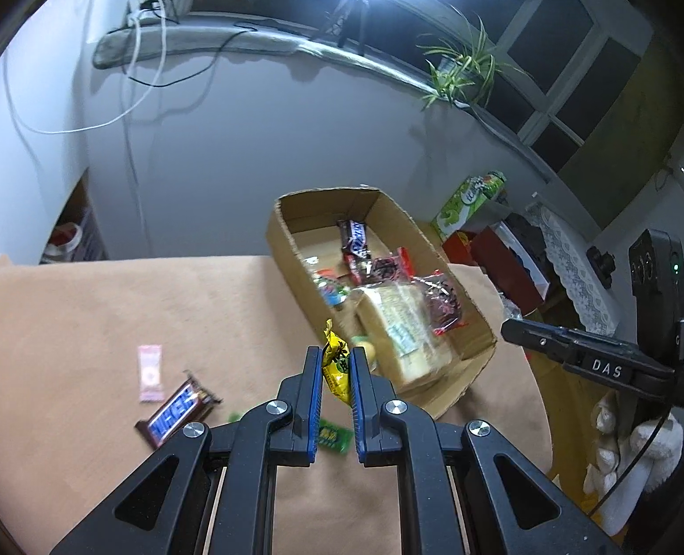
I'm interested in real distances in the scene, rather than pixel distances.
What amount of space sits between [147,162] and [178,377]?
0.555 m

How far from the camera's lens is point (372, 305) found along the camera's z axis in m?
0.263

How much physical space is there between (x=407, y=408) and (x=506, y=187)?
1078mm

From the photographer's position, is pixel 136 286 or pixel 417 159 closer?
pixel 136 286

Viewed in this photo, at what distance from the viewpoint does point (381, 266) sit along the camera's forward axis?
1.000ft

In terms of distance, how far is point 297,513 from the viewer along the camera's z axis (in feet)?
0.513

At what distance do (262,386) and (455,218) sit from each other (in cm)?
84.5

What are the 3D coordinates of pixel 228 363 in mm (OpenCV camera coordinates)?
(-99, 75, 213)

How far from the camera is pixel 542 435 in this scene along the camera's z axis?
0.293 m

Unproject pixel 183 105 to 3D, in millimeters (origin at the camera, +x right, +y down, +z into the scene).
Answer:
(-321, -358, 402)

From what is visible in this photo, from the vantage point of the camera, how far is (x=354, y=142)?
61.0 centimetres

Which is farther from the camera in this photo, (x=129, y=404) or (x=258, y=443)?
(x=129, y=404)

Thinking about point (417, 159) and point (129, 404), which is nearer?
point (129, 404)

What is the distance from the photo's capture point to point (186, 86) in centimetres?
37.0

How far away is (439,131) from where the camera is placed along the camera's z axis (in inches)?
24.64

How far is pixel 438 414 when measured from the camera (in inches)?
7.40

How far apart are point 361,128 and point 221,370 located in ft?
1.948
